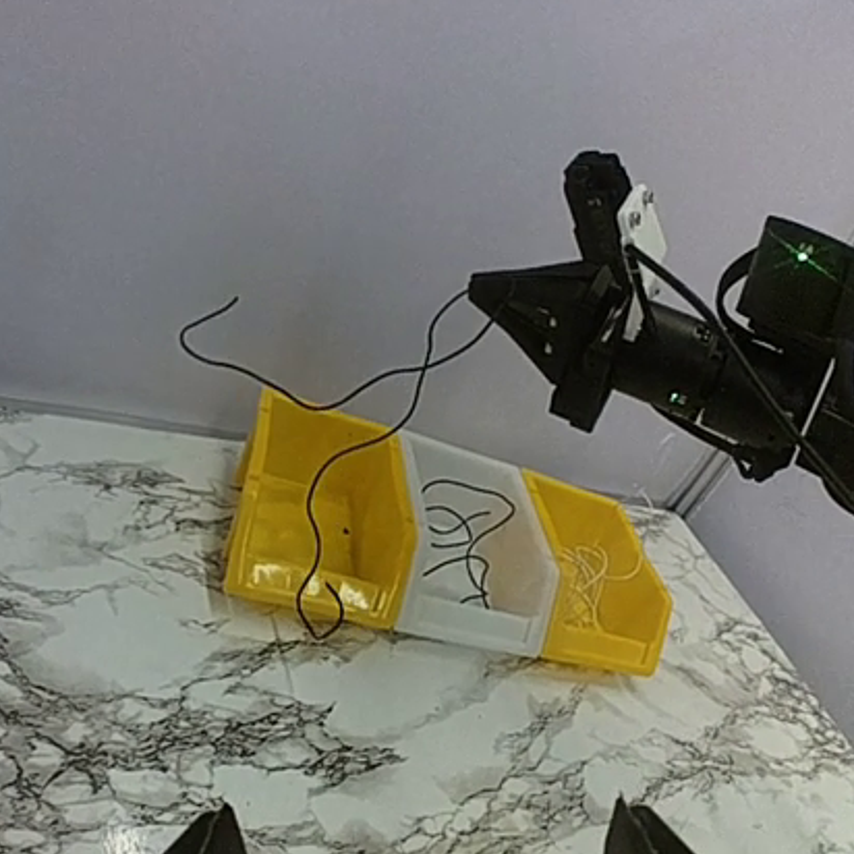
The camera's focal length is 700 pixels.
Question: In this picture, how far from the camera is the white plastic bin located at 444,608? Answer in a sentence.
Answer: The range from the camera to the white plastic bin is 0.491 m.

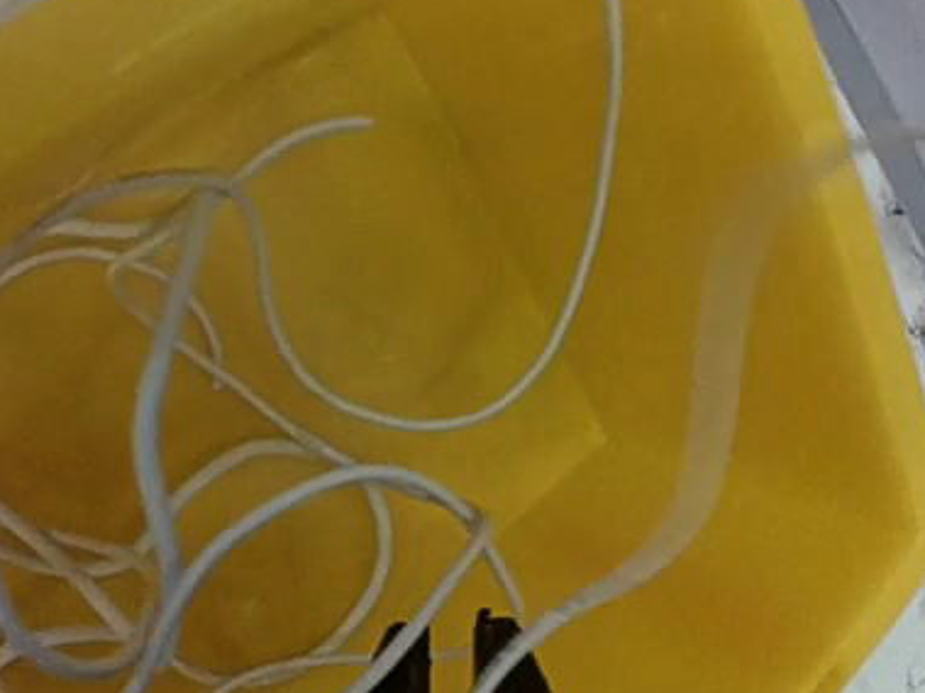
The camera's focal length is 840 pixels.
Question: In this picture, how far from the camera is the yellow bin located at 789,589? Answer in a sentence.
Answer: The range from the camera to the yellow bin is 0.107 m.

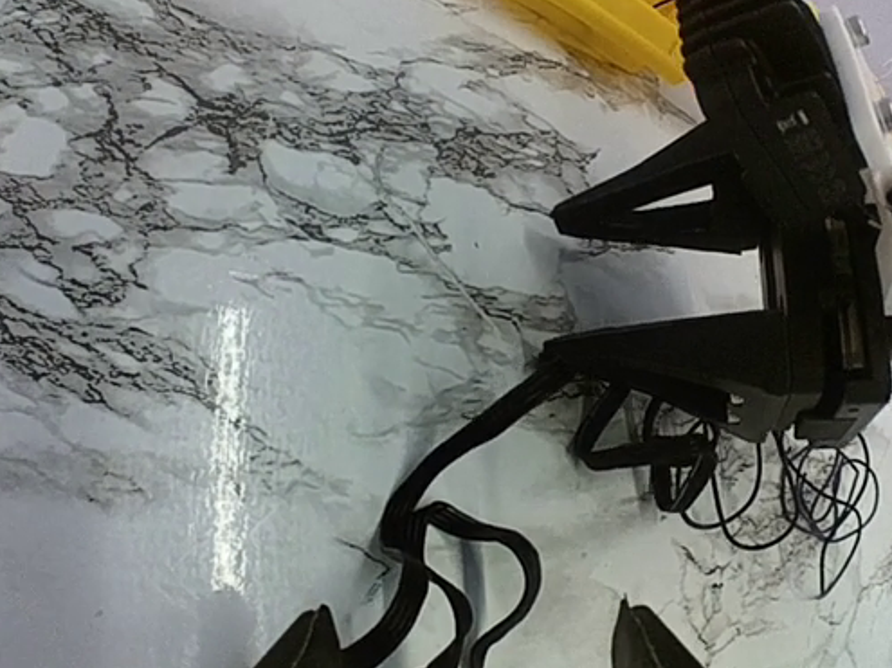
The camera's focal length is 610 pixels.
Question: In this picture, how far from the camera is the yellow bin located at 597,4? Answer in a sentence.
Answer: The range from the camera to the yellow bin is 0.259 m.

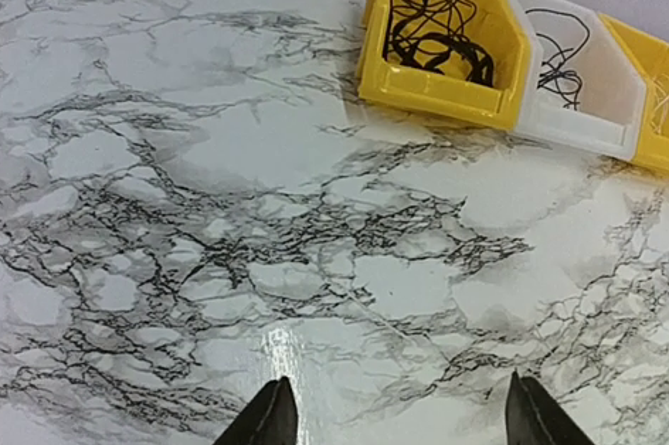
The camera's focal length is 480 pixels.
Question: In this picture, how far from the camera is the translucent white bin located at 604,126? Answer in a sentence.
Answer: The range from the camera to the translucent white bin located at 604,126 is 0.374 m.

